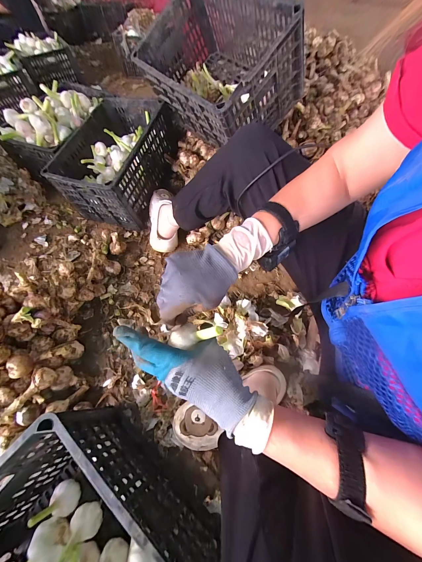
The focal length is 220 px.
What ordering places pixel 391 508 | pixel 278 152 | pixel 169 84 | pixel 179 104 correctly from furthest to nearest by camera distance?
pixel 179 104 > pixel 169 84 > pixel 278 152 > pixel 391 508

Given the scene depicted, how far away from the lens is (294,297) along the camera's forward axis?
68.4cm

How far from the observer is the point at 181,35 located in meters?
0.74

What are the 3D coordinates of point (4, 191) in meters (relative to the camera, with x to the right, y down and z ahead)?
(-0.900, -0.391, 0.965)

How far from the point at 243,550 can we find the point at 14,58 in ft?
8.25

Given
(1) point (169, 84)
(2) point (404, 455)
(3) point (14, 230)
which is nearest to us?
(2) point (404, 455)

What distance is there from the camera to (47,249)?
868 mm

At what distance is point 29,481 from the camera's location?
0.41 meters

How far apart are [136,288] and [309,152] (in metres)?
0.77

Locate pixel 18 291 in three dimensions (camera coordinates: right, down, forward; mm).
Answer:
(-507, 27, 585)

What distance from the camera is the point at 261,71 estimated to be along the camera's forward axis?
0.55m

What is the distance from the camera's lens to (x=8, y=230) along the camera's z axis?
908 millimetres

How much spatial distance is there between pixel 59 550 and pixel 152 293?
555 mm

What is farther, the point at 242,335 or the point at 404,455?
the point at 242,335

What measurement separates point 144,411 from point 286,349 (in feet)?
1.28

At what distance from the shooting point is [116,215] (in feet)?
2.78

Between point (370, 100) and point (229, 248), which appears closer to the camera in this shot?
point (229, 248)

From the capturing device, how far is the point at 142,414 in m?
0.54

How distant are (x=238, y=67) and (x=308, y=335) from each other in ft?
3.24

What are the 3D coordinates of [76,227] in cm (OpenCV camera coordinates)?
(-55.2, -22.0, 91.2)

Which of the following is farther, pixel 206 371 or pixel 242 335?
pixel 242 335

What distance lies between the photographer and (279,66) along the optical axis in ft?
1.90

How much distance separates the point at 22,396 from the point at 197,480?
17.03 inches
